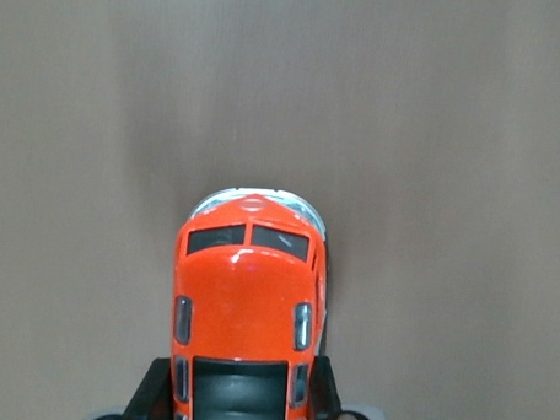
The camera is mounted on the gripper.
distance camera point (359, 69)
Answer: Looks like 17.1 cm.
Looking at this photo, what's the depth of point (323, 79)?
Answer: Somewhere near 17.1 cm.
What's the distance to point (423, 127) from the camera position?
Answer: 17.4 cm.
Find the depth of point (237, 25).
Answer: Looks like 16.9 cm.
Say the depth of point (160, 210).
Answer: That's 17.9 cm.
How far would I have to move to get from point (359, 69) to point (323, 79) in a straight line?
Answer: Around 1.3 cm, point to point.
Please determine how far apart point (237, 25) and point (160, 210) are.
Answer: About 7.4 cm.
